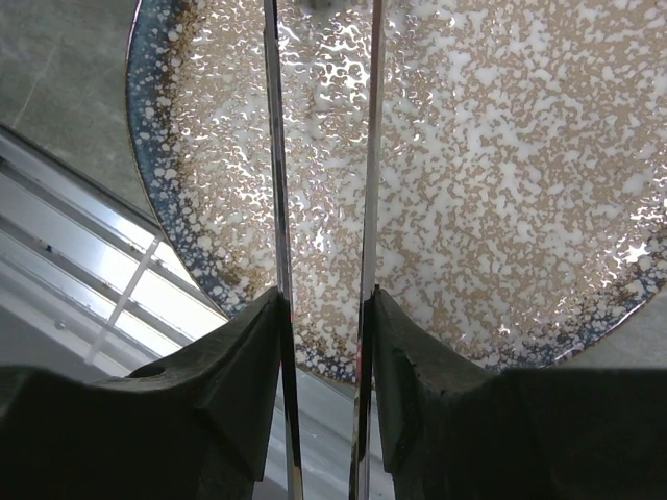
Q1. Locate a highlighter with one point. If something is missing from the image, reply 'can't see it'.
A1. can't see it

Q2. So how far away from us is point [502, 173] in this picture, in centimetres?
A2. The depth is 19 centimetres.

Q3. Taking 10 centimetres as the threshold, is point [33, 184] beyond it from the camera?
A3. Yes.

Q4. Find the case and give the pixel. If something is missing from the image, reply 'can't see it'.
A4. can't see it

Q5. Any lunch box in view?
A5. No.

Q6. need distance point [314, 293] to the plate at [500, 208]
[centimetres]
If something is missing from the image, reply 'can't see it'.
A6. approx 10 centimetres

